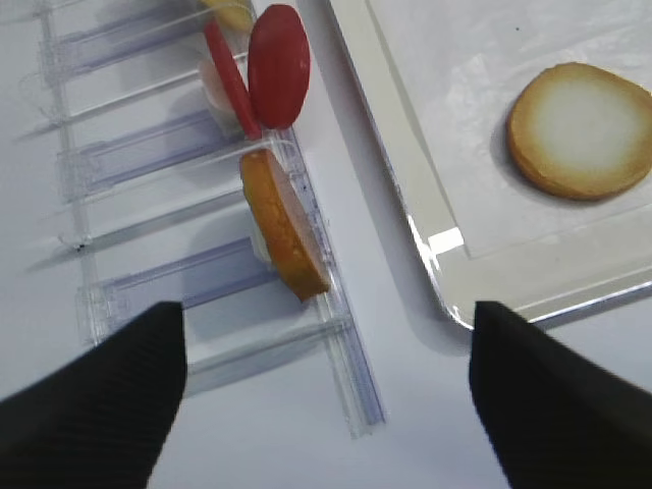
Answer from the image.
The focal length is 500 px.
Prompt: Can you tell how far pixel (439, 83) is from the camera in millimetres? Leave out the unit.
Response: 371

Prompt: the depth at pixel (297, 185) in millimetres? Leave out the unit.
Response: 361

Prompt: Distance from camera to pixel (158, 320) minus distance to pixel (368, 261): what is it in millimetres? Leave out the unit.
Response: -242

